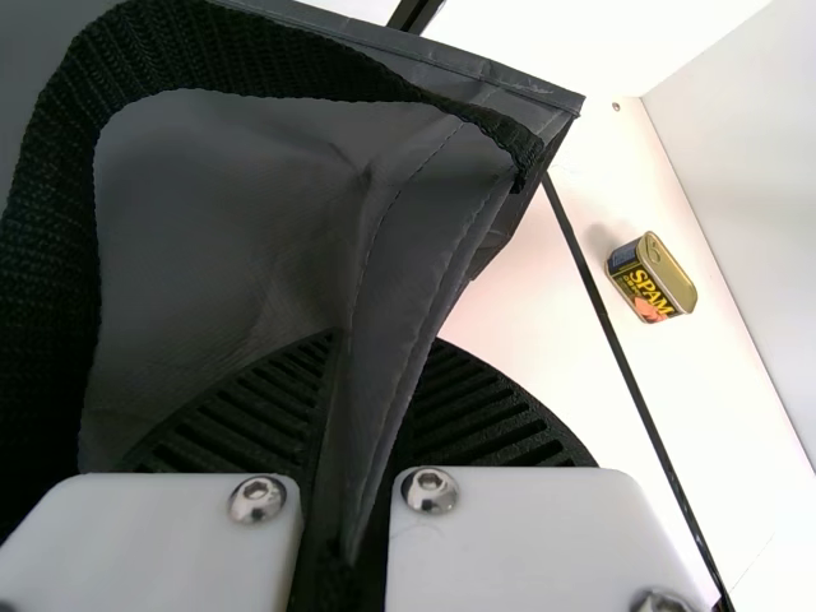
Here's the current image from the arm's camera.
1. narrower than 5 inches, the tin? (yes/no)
yes
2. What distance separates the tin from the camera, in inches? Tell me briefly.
I'd say 20.7 inches.
